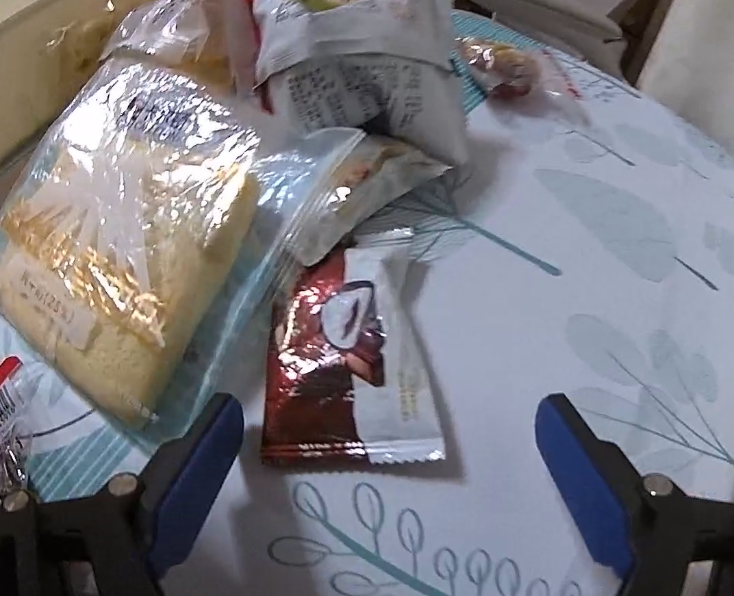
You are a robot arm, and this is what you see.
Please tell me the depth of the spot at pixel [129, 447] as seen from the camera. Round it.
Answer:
About 5 inches.
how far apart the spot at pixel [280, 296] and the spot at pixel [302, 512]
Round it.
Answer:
About 3 inches.
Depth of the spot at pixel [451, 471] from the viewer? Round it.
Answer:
About 5 inches.
